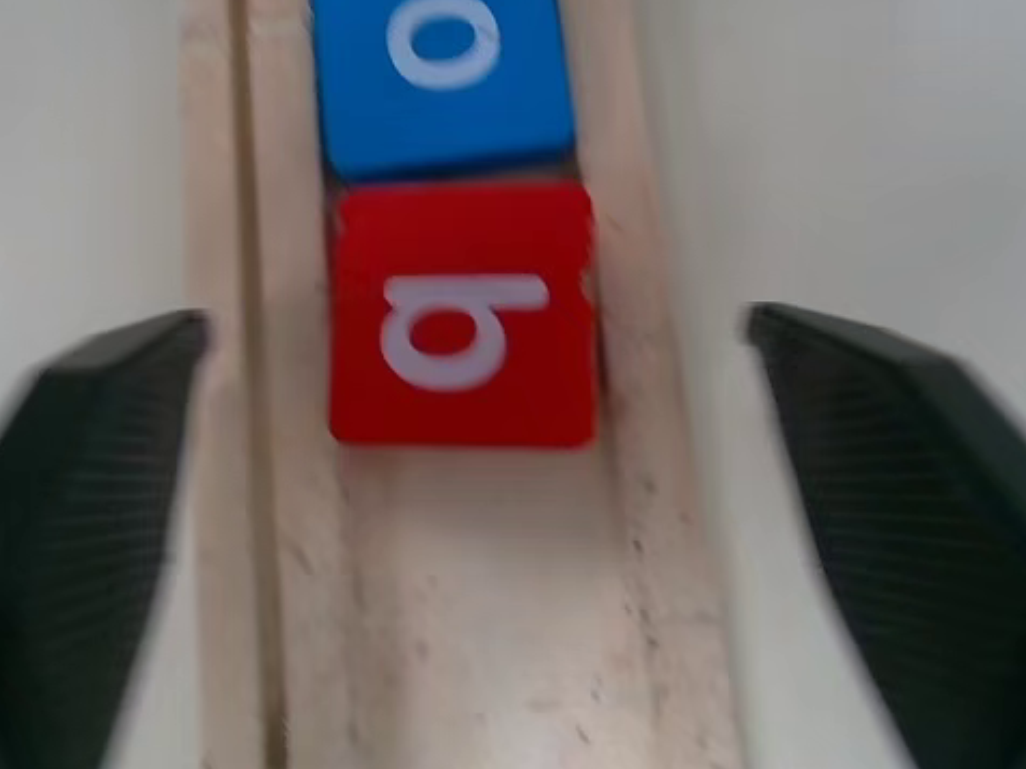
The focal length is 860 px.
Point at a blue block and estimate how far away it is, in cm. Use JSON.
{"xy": [436, 29], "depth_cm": 11.3}
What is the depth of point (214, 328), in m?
0.110
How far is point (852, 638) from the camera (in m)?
0.081
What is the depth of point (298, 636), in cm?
10.3
